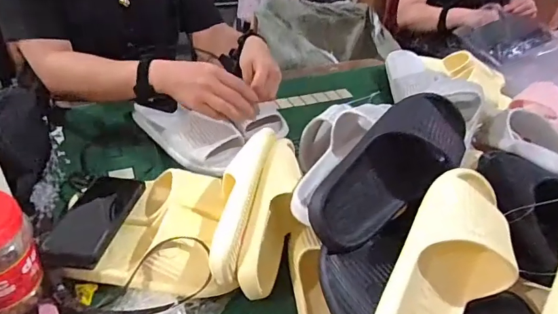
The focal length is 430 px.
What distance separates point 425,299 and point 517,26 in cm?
100.2

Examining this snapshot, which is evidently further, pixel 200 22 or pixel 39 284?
pixel 200 22

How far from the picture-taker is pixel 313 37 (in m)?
1.51

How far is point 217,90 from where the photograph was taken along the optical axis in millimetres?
699

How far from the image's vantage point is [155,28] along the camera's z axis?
3.043ft

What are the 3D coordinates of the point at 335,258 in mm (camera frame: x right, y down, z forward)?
(65, 118, 498)

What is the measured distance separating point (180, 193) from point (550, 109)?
69.0 cm

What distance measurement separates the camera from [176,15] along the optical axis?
96.1cm

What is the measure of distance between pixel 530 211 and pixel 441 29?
1038mm

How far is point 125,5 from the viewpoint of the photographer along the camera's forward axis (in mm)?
871

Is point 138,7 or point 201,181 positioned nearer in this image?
point 201,181

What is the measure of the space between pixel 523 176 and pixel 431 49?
1042 millimetres

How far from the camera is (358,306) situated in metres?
0.46

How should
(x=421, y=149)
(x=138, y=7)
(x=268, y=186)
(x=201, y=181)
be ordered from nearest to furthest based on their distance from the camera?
(x=421, y=149)
(x=268, y=186)
(x=201, y=181)
(x=138, y=7)

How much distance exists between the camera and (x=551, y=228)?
476 mm

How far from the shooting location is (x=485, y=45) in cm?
119.4

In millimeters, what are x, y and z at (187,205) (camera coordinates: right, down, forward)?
(-126, 67, 592)

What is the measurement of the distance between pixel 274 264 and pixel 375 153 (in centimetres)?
19.1

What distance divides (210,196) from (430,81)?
0.48m

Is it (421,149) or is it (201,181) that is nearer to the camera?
(421,149)

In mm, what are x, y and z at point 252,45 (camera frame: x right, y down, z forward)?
(-49, -202, 780)

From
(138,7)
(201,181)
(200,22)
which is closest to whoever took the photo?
(201,181)

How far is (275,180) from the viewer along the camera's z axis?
58.0cm
